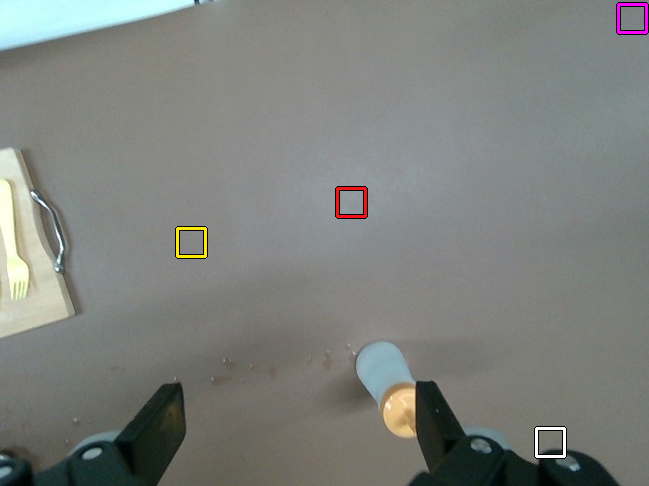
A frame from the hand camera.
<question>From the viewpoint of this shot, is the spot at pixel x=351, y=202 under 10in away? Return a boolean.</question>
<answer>false</answer>
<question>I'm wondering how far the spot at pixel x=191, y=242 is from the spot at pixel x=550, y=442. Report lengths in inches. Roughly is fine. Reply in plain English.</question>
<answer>The distance is about 24in.</answer>
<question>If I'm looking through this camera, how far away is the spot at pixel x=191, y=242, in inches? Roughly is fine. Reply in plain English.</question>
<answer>22in, roughly.</answer>
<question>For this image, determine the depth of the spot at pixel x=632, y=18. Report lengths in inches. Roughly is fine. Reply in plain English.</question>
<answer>Roughly 23in from the viewpoint.</answer>
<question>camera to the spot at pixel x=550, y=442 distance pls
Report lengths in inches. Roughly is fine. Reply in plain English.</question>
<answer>I'd estimate 23in.</answer>
